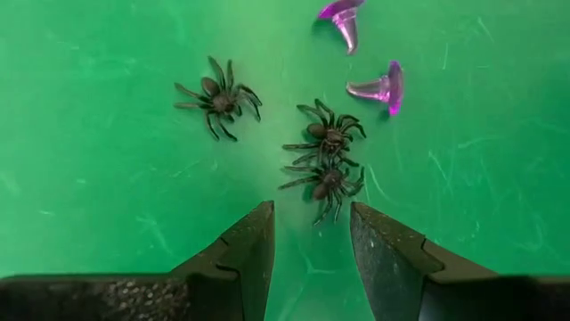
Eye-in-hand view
* **remaining stroke from fingertips to the small purple trinket at <383, 89> (mm):** 36
* **the small purple trinket at <383, 89> vertical displacement from end effector boresight, wrist camera (mm):** up 42
* **in-plane offset from the gripper's centerline to the black spider at <223, 96> (mm):** left 36; up 41
* **left or right from the fingertips to the small purple trinket at <383, 89>:** right
* **fingertip approach offset of the black spider at <223, 96> (mm):** 21
